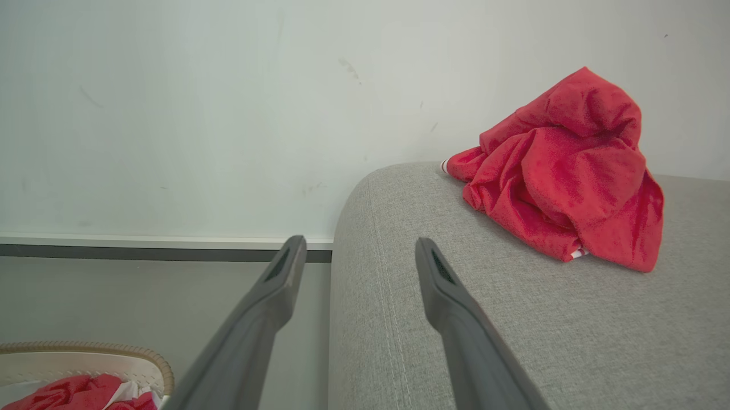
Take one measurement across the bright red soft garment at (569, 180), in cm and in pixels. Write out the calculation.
Real size ≈ 15.9 cm
Endpoints: (521, 107), (627, 266)
Size in the image = sqrt((627 - 521)^2 + (266 - 107)^2) = 191 px
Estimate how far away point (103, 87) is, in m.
0.425
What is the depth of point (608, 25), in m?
0.421
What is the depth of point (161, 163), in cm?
50.8
